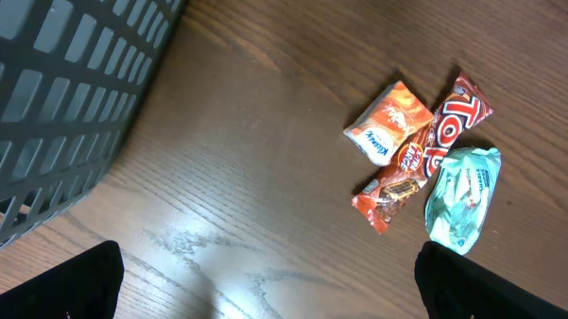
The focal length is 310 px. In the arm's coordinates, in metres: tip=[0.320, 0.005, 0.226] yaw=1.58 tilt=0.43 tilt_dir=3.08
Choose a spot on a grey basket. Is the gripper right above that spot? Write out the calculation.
Grey basket: pixel (67, 36)
Where the gripper would land: (259, 174)
Offset right in the picture ≈ -0.098 m
Offset up in the picture ≈ 0.088 m
Picture right, in the arm's axes = (cos(yaw), sin(yaw)) = (cos(1.58), sin(1.58)) = (-0.009, 1.000)
Picture up, in the arm's axes = (-sin(yaw), cos(yaw)) = (-1.000, -0.009)
Move = offset right · picture right + offset up · picture up = -0.098 · (-0.009, 1.000) + 0.088 · (-1.000, -0.009) = (-0.087, -0.099) m
Goal = tip + move = (0.320, 0.005) + (-0.087, -0.099) = (0.233, -0.094) m
Distance to move = √((-0.087)² + (-0.099)²) = 0.132 m
Lined up (within 0.02 m)? 0.132 ≥ 0.02, so no
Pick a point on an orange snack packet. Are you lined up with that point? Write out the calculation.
Orange snack packet: pixel (396, 115)
Where the gripper would land: (259, 174)
Offset right in the picture ≈ 0.133 m
Offset up in the picture ≈ 0.064 m
Picture right, in the arm's axes = (cos(yaw), sin(yaw)) = (cos(1.58), sin(1.58)) = (-0.009, 1.000)
Picture up, in the arm's axes = (-sin(yaw), cos(yaw)) = (-1.000, -0.009)
Move = offset right · picture right + offset up · picture up = 0.133 · (-0.009, 1.000) + 0.064 · (-1.000, -0.009) = (-0.065, 0.132) m
Goal = tip + move = (0.320, 0.005) + (-0.065, 0.132) = (0.255, 0.137) m
Distance to move = √((-0.065)² + 0.132²) = 0.147 m
Lined up (within 0.02 m)? 0.147 ≥ 0.02, so no
